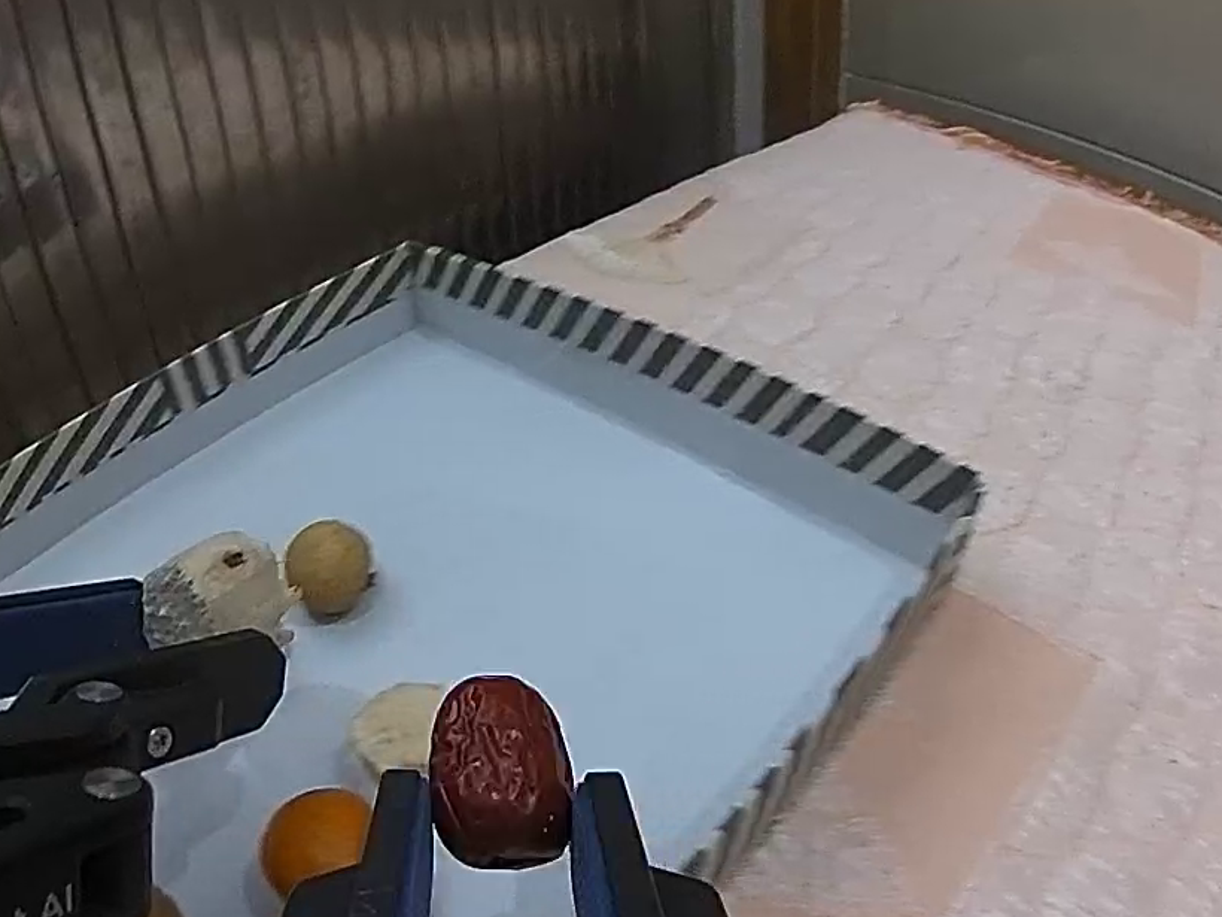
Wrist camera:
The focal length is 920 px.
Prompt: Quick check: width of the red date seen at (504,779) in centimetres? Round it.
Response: 2cm

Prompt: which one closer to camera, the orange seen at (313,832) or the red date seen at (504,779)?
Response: the red date

